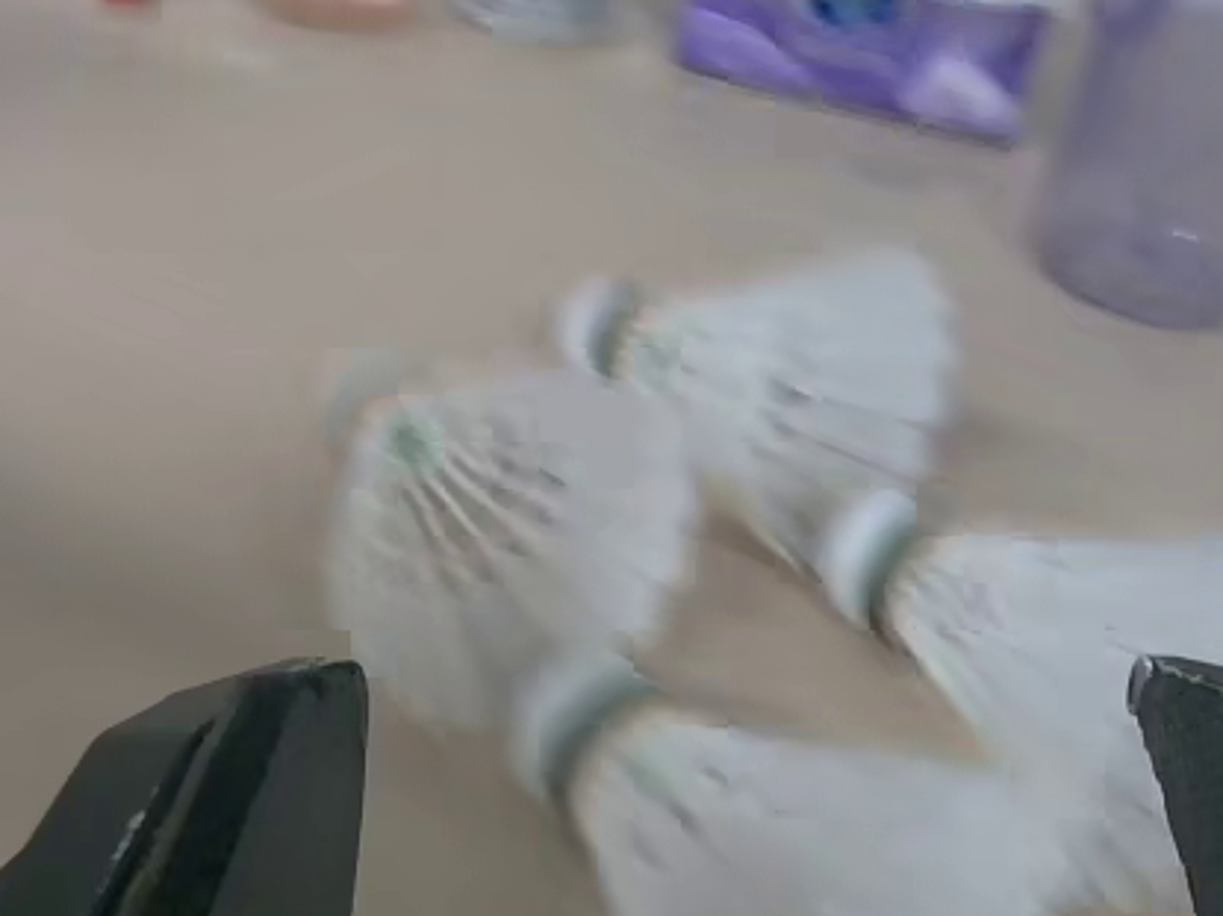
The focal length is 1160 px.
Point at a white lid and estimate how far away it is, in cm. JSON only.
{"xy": [859, 537], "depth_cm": 21.9}
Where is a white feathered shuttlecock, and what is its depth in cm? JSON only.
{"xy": [832, 914], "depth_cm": 15.7}
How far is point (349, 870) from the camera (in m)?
0.094
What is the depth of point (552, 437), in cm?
21.0
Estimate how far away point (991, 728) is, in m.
0.197
